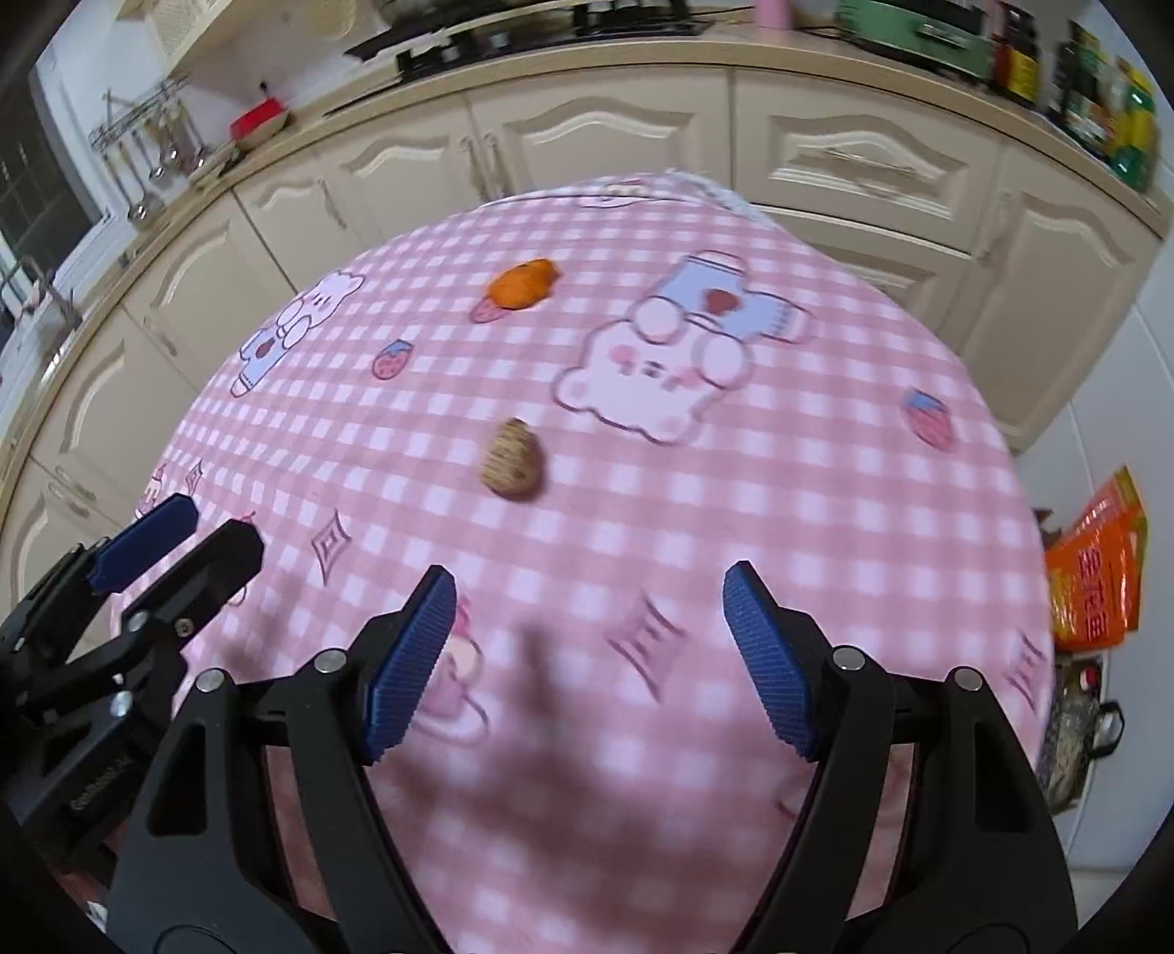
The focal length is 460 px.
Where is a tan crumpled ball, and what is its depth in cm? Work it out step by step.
Pixel: (513, 461)
Endpoints: (500, 497), (532, 432)
Apparent size = √((532 − 500)² + (497 − 432)²) = 72 px
Actual size ≈ 2.8 cm
Depth = focal length × actual size / apparent size = 460 × 2.8 / 72 = 17.9 cm
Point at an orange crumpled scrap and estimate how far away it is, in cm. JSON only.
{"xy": [522, 283], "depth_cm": 23.6}
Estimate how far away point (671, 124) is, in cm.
51.0
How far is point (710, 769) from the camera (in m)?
0.112
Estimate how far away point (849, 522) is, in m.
0.146
